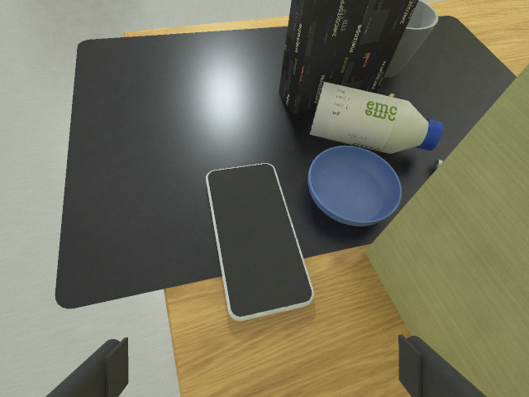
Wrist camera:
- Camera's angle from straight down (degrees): 33
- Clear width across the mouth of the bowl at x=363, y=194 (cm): 8.3
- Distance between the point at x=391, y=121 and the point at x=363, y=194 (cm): 7.4
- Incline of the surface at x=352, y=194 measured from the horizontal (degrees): 0
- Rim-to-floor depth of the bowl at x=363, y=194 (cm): 1.7
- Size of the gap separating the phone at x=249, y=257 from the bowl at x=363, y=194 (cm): 2.4
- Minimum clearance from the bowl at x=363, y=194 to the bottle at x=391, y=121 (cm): 0.8
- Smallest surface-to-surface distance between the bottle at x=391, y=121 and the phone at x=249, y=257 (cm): 5.5
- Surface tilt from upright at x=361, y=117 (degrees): 44
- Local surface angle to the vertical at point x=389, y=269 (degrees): 0
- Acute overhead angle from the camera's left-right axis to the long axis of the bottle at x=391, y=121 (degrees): 14
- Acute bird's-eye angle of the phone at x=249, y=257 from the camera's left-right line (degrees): 77
